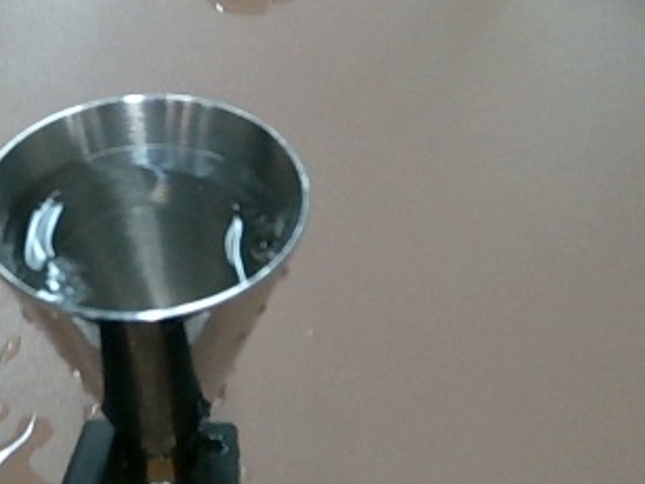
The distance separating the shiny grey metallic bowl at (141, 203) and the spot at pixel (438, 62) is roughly 14.5 inches.
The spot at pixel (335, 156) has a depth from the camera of 14.9 inches.
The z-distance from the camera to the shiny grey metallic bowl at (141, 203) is 5.2 inches.
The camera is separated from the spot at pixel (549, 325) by 13.2 inches.
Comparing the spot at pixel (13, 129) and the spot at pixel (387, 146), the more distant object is the spot at pixel (387, 146).
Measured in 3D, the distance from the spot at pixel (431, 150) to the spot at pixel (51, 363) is 8.7 inches.
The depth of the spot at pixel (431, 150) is 15.9 inches.
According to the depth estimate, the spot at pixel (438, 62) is 18.6 inches from the camera.
